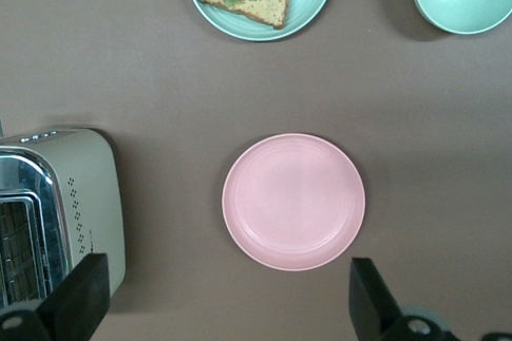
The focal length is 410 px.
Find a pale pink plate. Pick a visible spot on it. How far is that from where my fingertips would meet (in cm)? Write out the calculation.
Where the fingertips would meet: at (229, 279), depth ≈ 16.4 cm
Pale pink plate: at (295, 201), depth ≈ 59.1 cm
Forward = object depth - fingertip depth = 59.1 - 16.4 = 42.7 cm
Right of the fingertips ≈ 6.7 cm
Down from the fingertips ≈ 4.8 cm
Total distance = √(forward² + right² + down²) = √(42.7² + 6.7² + 4.8²) = 43.5 cm
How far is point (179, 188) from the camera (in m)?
0.60
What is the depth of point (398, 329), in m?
0.10
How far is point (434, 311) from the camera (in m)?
0.60
